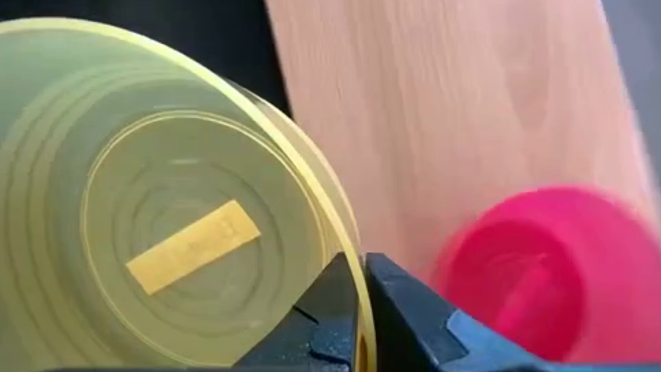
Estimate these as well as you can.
**Question:** Please tell me the depth of the magenta bowl seen at (556, 279) as seen from the camera. A rough figure will do.
**Answer:** Around 27 centimetres

**Question:** Distance between the magenta bowl seen at (556, 279) and the spot at (631, 338) please
A rough figure will do.
**Answer:** Around 6 centimetres

**Question:** What's the z-distance of the spot at (499, 347) from the camera? A rough figure will do.
**Answer:** Around 6 centimetres

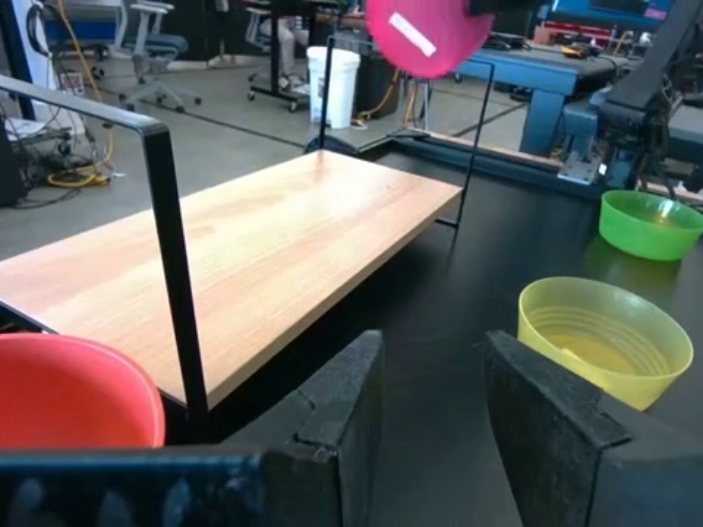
**Question:** Please tell me the depth of the spot at (248, 126) as seen from the camera. A rough figure will do.
**Answer:** Around 365 centimetres

**Question:** Distance between the spot at (681, 233) and the board seen at (243, 249) please
A rough figure will do.
**Answer:** Around 46 centimetres

**Question:** What's the z-distance of the board seen at (243, 249) from the camera? A rough figure will do.
**Answer:** Around 38 centimetres

